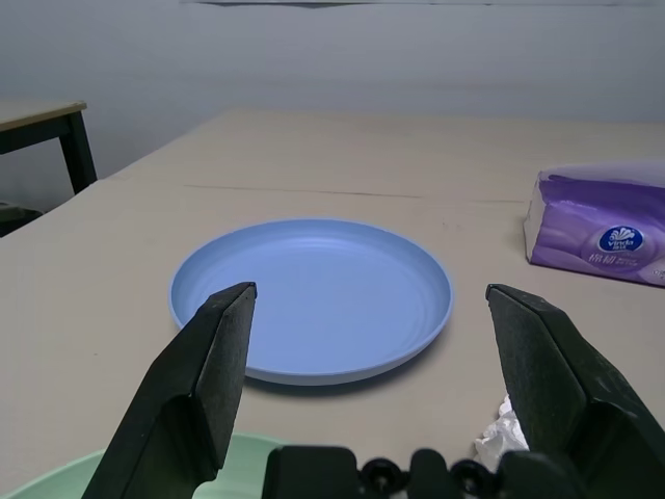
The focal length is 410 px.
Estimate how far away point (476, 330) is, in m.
0.271
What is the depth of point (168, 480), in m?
0.070
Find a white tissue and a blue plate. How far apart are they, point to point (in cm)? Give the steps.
White tissue: pixel (502, 437), depth ≈ 18.0 cm
Blue plate: pixel (354, 298), depth ≈ 28.9 cm
Gap in the image plane ≈ 7.7 cm
Depth gap = 28.9 - 18.0 = 10.9 cm
Total distance = √(gap in the image plane² + depth gap²) = √(7.7² + 10.9²) = 13.3 cm
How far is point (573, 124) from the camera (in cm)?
95.4
